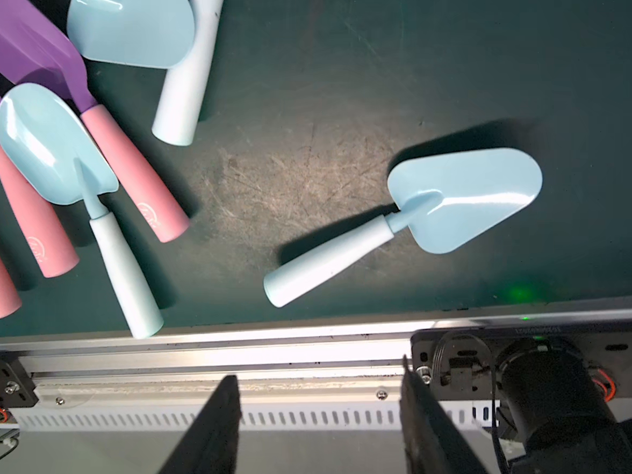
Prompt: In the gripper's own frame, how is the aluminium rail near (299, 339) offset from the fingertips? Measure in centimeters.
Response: It's 1.5 centimeters left, 16.6 centimeters down and 17.7 centimeters forward.

